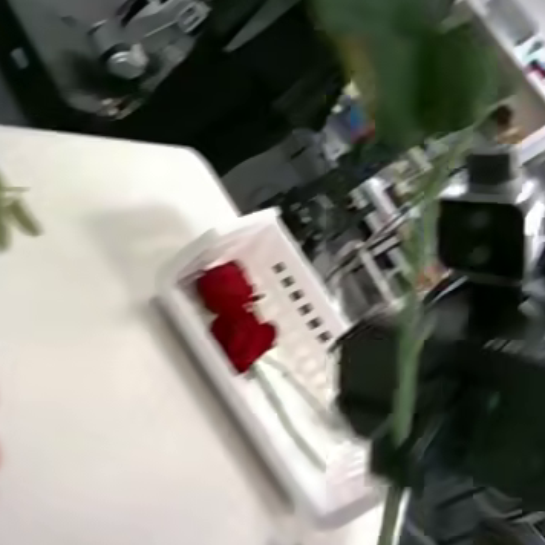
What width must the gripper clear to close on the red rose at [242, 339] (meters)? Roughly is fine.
It's about 0.07 meters across.
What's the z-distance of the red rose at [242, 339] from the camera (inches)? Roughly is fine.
About 28 inches from the camera.
